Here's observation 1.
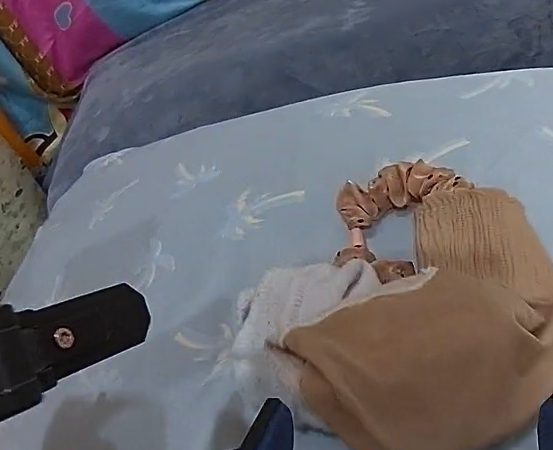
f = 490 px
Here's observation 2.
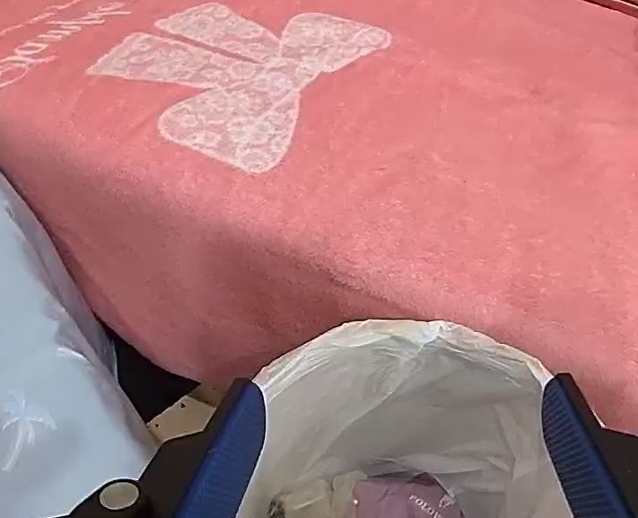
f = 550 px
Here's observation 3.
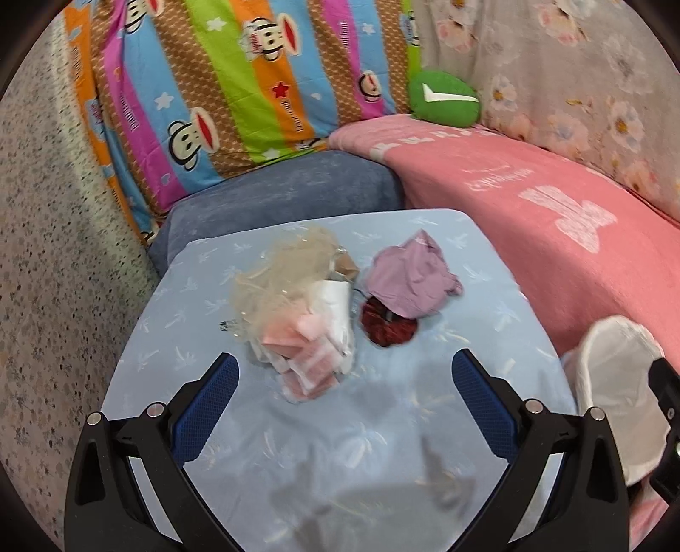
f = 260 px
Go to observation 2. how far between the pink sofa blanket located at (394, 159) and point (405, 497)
A straight line from the pink sofa blanket located at (394, 159) to point (405, 497) would be 28.6 centimetres long.
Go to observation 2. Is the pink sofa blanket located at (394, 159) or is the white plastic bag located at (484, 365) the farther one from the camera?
Of the pair the pink sofa blanket located at (394, 159) and the white plastic bag located at (484, 365), the one farther out is the pink sofa blanket.
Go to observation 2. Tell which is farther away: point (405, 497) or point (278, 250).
In terms of distance to the camera, between point (405, 497) and point (278, 250) the larger belongs to point (405, 497).
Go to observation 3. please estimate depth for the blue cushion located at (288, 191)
The distance from the camera to the blue cushion located at (288, 191) is 71.3 centimetres.
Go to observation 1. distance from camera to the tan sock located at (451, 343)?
The tan sock located at (451, 343) has a depth from the camera of 12.4 centimetres.
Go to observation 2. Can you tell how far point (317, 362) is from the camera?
The photo places point (317, 362) at a depth of 33.2 centimetres.
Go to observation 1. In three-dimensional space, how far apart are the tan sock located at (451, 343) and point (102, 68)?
The distance of the tan sock located at (451, 343) from point (102, 68) is about 74.7 centimetres.
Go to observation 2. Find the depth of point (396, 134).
The depth of point (396, 134) is 44.6 centimetres.
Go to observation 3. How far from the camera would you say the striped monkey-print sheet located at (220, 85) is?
The z-distance from the camera to the striped monkey-print sheet located at (220, 85) is 61.5 centimetres.
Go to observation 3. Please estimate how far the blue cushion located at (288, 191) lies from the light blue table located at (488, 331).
The Euclidean distance from the blue cushion located at (288, 191) to the light blue table located at (488, 331) measures 63.1 centimetres.
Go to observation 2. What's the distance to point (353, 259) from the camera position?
The range from the camera to point (353, 259) is 36.1 centimetres.
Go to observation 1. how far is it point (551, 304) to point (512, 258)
A straight line from point (551, 304) to point (512, 258) would be 2.4 centimetres long.
